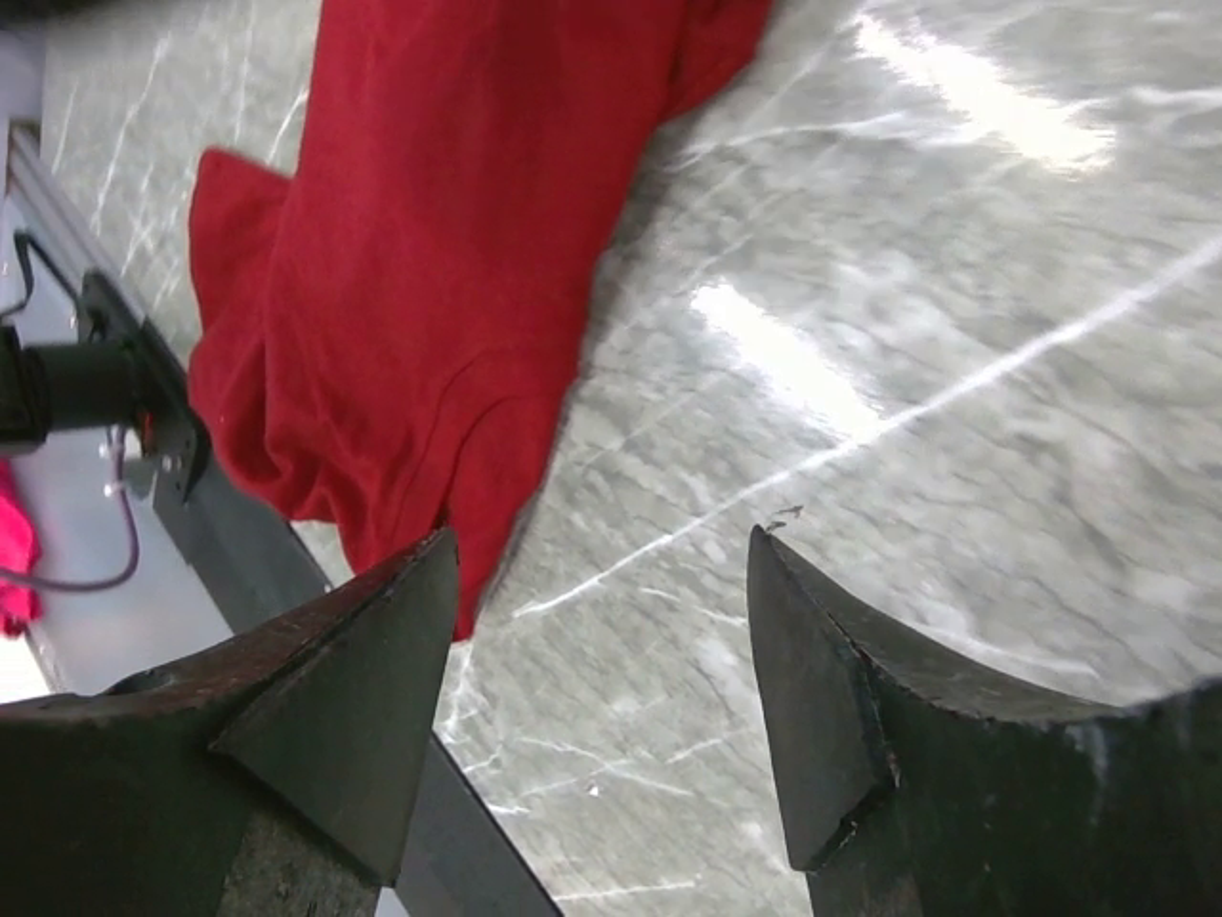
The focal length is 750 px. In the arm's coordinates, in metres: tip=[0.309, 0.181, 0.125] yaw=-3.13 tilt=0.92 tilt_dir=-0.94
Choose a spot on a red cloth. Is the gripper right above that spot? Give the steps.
Red cloth: pixel (392, 295)
Going straight down, the gripper lands at: (831, 465)
Offset right in the image ≈ -0.187 m
Offset up in the image ≈ 0.057 m
Image right, in the arm's axes = (cos(yaw), sin(yaw)) = (cos(-3.13), sin(-3.13)) = (-1.000, -0.012)
Image up, in the arm's axes = (-sin(yaw), cos(yaw)) = (0.012, -1.000)
Move = offset right * image right + offset up * image up = -0.187 * (-1.000, -0.012) + 0.057 * (0.012, -1.000) = (0.188, -0.055) m
New position = tip + move = (0.309, 0.181) + (0.188, -0.055) = (0.497, 0.126) m
Length of the move = sqrt(0.188^2 + (-0.055)^2) = 0.196 m
Lined up (within 0.02 m)? 0.196 >= 0.02, so no
